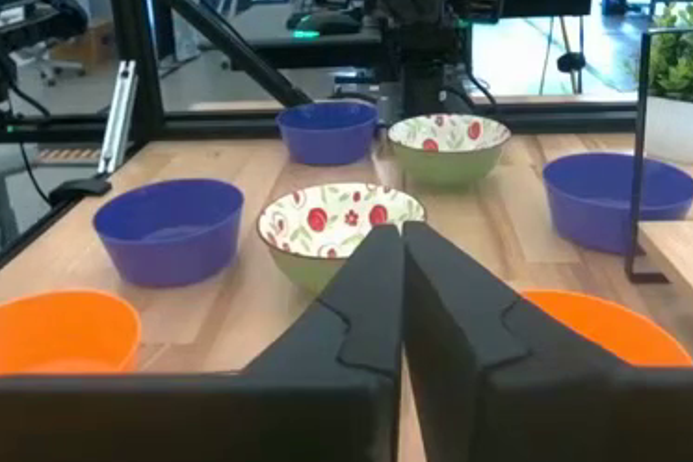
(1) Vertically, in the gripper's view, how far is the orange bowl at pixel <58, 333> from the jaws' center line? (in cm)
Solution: 17.6 cm down
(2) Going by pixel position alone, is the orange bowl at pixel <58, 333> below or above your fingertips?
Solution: Below
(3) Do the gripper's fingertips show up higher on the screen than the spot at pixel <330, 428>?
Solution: Yes
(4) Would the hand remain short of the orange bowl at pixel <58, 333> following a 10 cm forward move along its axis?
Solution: Yes
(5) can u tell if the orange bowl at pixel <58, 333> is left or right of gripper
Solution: Left
